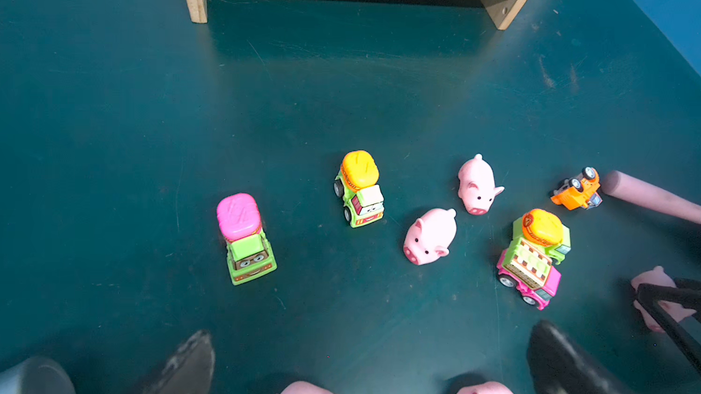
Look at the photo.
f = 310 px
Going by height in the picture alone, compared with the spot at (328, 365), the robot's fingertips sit higher.
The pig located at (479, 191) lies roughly 21.1 centimetres from the fingertips.
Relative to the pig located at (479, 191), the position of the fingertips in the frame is lower.
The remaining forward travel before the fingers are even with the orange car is 19.9 centimetres.
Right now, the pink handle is 36.6 centimetres from the gripper tips.
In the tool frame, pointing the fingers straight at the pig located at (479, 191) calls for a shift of 10.2 centimetres right and 6.1 centimetres down.
